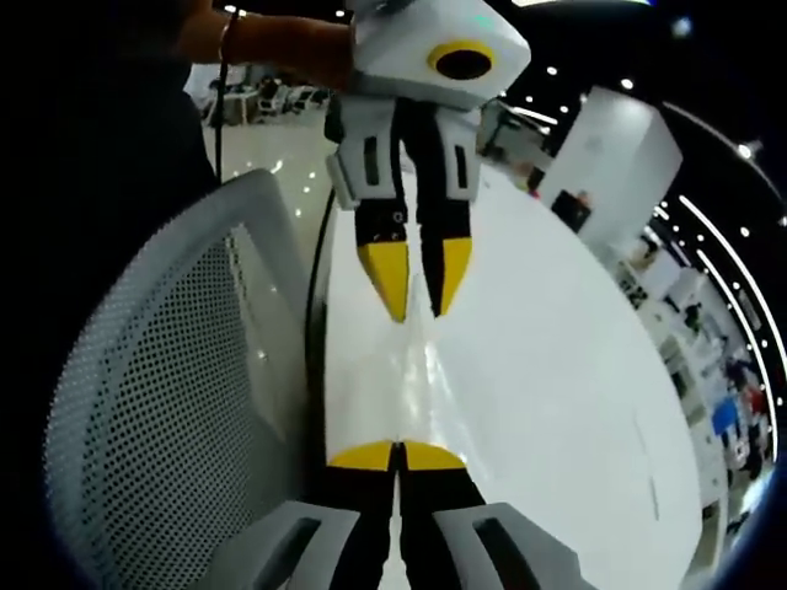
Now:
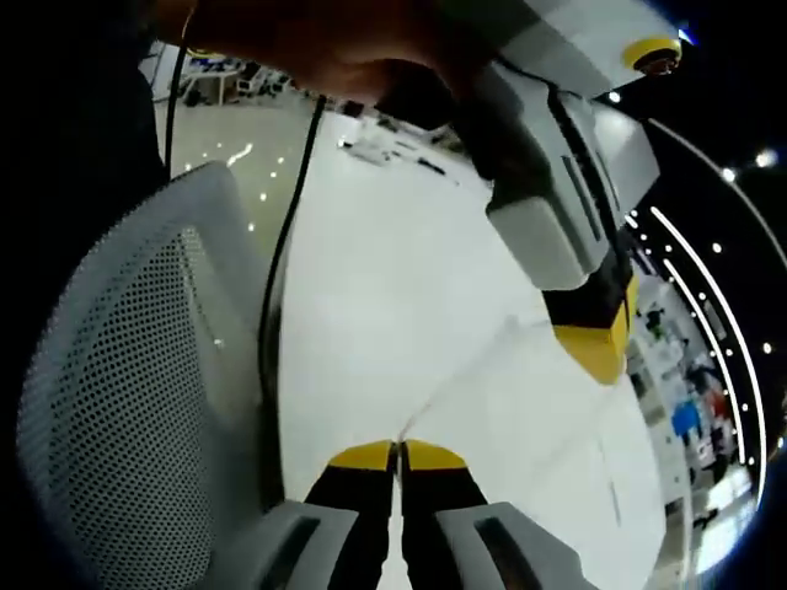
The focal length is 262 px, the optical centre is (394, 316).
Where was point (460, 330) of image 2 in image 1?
[500, 326]
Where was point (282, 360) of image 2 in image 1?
[328, 354]
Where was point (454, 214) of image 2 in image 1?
[487, 217]
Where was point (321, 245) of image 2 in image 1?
hidden
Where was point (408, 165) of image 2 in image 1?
hidden
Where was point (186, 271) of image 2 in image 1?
[235, 267]
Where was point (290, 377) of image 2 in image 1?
[337, 370]
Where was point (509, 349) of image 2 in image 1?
[549, 345]
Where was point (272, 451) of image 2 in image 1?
[317, 440]
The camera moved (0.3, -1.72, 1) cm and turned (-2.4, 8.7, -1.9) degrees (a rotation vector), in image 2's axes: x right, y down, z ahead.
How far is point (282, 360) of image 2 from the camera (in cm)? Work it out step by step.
Same point in image 1: (328, 354)
Lens distortion: too large to triangulate
Depth by eye ≈ 22.4 cm
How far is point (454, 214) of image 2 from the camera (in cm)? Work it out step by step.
Same point in image 1: (487, 217)
Lens distortion: too large to triangulate
Depth by eye ≈ 69.3 cm
